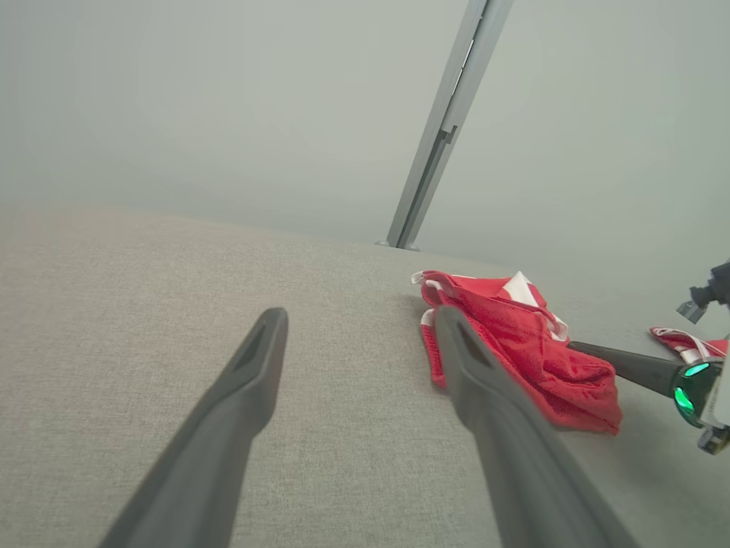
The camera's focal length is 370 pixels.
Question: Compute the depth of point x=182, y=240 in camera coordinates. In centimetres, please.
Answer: 37.8 centimetres

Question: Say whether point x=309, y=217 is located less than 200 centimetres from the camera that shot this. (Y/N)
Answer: Y

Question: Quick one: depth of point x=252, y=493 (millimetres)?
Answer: 191 millimetres

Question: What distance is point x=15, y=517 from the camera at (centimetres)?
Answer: 15.3 centimetres

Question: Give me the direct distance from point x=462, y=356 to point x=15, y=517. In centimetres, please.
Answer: 21.2 centimetres

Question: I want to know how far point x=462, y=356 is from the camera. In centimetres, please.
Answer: 8.3 centimetres

